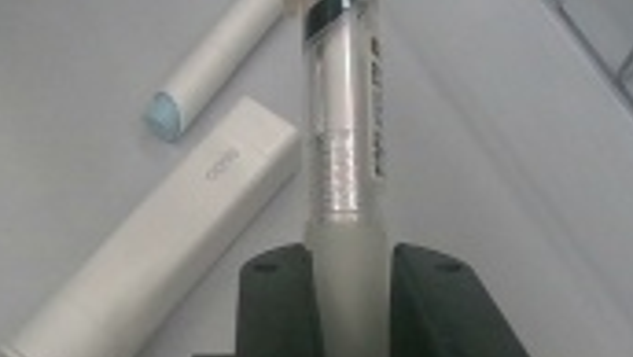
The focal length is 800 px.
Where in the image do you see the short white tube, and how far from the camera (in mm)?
[152,252], 185 mm

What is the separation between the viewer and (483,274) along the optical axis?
211mm

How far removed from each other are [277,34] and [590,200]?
10.1 cm

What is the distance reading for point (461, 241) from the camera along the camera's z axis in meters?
0.216

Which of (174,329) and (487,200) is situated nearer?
(174,329)

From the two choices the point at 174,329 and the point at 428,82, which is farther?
the point at 428,82

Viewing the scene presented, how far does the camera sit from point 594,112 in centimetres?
23.9

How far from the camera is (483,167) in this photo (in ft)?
0.745

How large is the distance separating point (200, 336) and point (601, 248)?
10.9cm

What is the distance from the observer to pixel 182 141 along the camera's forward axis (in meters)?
0.225

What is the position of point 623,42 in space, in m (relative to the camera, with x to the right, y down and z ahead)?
(0.085, -0.037, 0.233)

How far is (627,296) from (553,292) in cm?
1.9

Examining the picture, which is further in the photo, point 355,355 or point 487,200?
point 487,200

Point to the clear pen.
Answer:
(340, 97)

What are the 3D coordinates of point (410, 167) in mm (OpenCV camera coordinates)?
(26, -3, 226)

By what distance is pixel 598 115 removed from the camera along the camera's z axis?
0.239 metres

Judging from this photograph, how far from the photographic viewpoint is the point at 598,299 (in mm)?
210

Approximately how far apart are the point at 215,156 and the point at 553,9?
0.122 m

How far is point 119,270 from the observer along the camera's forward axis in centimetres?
18.2
